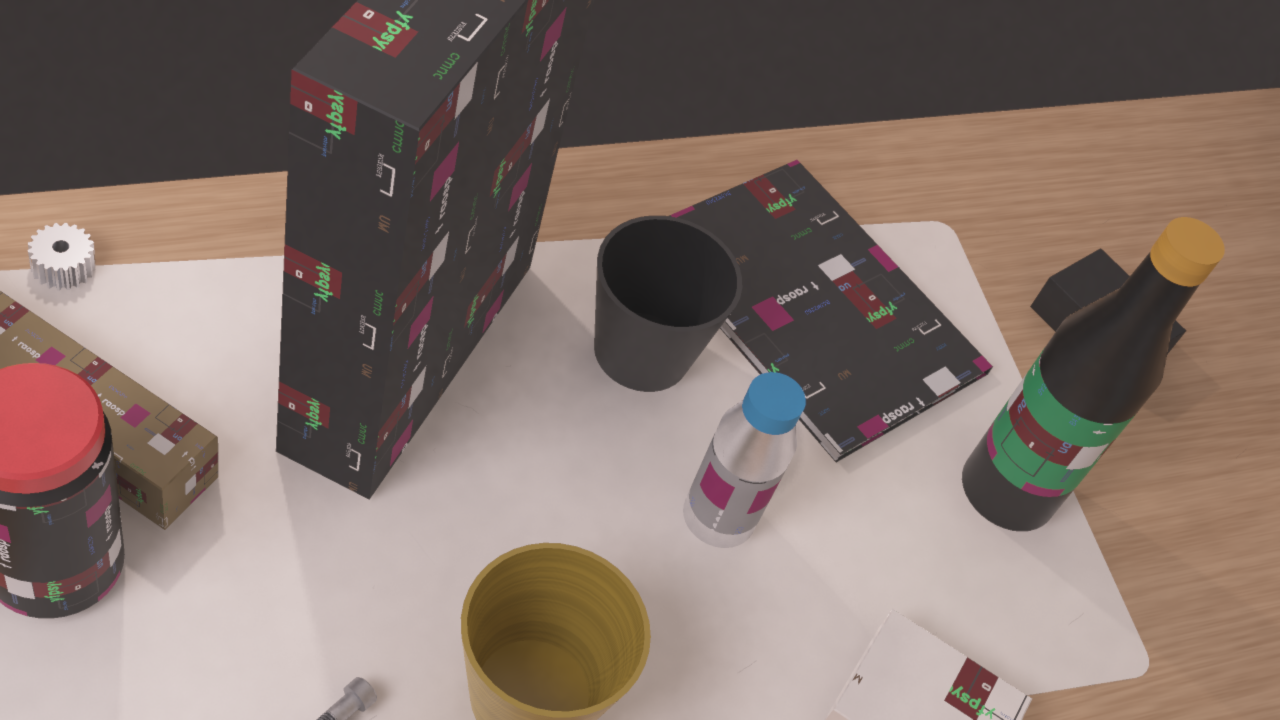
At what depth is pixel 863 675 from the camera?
811mm

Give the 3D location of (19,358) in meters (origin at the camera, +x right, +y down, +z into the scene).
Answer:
(-0.319, -0.001, 0.800)

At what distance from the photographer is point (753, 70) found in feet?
7.30

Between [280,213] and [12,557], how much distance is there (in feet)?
1.00

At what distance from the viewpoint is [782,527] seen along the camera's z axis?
88.5 centimetres

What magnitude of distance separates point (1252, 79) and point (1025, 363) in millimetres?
1687

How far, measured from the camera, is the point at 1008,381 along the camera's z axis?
38.85 inches

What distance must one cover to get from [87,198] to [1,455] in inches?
11.67

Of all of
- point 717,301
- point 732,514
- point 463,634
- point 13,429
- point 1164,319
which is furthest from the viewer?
point 717,301

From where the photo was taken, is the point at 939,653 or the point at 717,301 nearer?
the point at 939,653

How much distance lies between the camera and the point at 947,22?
2.38m

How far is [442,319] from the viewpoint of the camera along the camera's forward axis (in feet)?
2.64

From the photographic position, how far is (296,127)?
646 mm

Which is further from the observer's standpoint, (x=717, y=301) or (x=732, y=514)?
(x=717, y=301)

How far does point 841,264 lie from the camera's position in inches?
39.51

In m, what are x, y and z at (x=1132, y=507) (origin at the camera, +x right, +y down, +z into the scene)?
(0.300, 0.090, 0.948)

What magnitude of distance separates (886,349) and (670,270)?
0.489 feet

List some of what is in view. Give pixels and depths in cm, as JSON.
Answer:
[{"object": "box", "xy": [410, 211], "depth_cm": 65.7}, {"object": "cup", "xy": [662, 291], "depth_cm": 93.9}]
